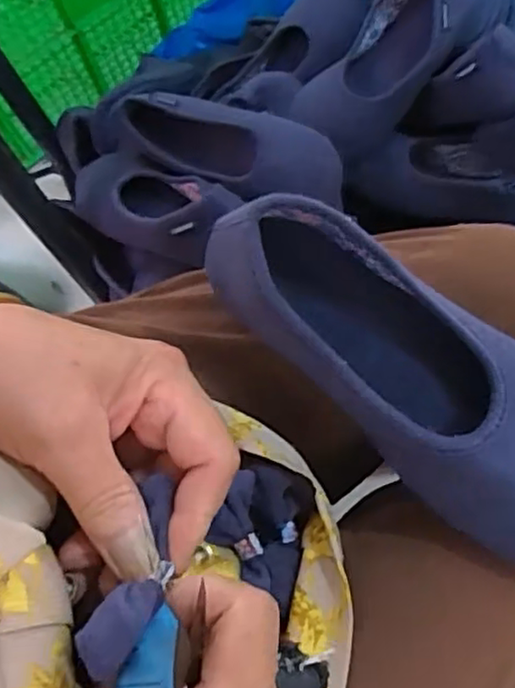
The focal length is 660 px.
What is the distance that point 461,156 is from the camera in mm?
708

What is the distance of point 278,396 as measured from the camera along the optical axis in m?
0.384

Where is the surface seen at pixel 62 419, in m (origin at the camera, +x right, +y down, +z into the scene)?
(-0.065, 0.025, 0.239)

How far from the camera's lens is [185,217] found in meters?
0.597

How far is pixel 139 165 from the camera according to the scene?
691 mm

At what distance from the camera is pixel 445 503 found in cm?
30.3

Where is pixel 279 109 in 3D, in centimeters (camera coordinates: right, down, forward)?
(2.8, -25.4, 70.1)

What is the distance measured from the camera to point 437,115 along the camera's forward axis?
2.236 feet

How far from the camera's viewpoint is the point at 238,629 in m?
0.216

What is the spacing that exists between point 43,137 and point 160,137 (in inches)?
11.78

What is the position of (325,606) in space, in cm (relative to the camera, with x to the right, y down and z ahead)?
(3.4, 12.3, 31.3)

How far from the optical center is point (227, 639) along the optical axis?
214 millimetres

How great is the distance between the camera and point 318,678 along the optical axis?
24.3 centimetres
